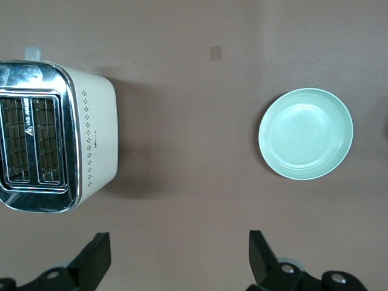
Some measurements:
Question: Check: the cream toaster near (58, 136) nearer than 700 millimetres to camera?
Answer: Yes

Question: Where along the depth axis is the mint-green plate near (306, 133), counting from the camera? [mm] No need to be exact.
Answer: 515 millimetres

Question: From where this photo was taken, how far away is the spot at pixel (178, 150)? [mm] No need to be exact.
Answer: 547 millimetres

